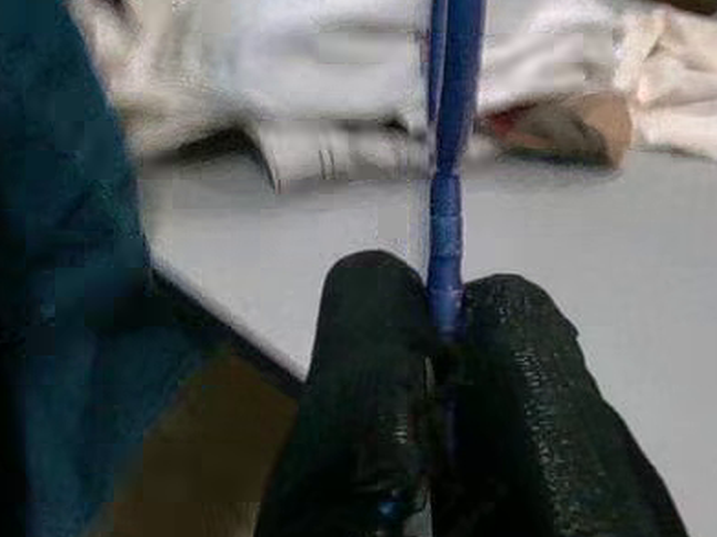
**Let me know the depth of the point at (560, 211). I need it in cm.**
40cm

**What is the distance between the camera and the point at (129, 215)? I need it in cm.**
33cm

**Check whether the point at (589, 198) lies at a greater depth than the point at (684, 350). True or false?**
true

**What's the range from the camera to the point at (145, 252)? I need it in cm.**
34cm

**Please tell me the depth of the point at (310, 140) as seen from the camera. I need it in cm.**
39cm

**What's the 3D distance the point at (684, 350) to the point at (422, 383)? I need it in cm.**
28cm

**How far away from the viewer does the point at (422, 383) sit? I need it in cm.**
7cm

